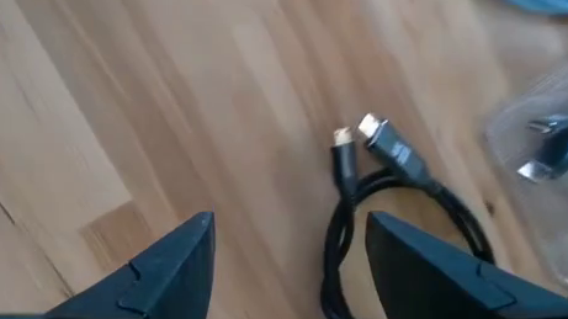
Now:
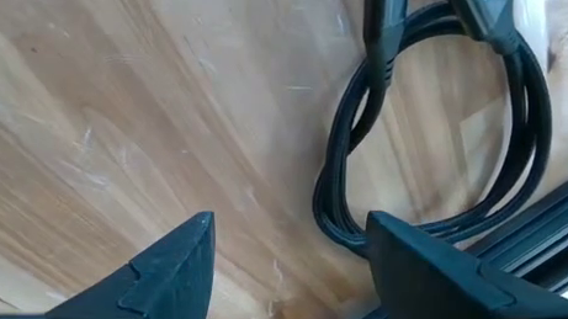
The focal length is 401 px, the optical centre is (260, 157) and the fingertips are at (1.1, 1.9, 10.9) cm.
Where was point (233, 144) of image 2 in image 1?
[268, 252]
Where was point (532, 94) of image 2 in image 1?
[469, 222]
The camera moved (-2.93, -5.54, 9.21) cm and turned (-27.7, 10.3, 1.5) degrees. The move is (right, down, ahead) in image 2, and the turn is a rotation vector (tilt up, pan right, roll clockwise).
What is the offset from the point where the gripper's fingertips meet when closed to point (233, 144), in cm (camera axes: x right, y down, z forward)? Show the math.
Same point in image 1: (268, 252)
Lens distortion: small
Corrected for the turn = (268, 252) rotated by (27.7, -10.3, -1.5) degrees = (194, 54)
Parallax in y = 54 − 144 = -90 px
Pixels from centre = 54 − 157 = -103 px
Depth = (focal length × move down − pixels from centre × move ahead) / parallax = (401 × (-5.54) − (-103) × 9.21) / (-90) = (-2221.54 − (-948.63)) / (-90) = -1272.91 / (-90) = 14.1 cm
Right of the camera = (x − centre x) × depth / focal length = (233 − 260) × 14.1 / 401 = -0.9 cm
Down from the camera = (y − centre y) × depth / focal length = (144 − 157) × 14.1 / 401 = -0.5 cm
From the fingertips = (right, down, depth) − fingertips = (-0.9, -0.5, 14.1) − (1.1, 1.9, 10.9) = (-2.0, -2.4, 3.2) cm
Between the fingers? no
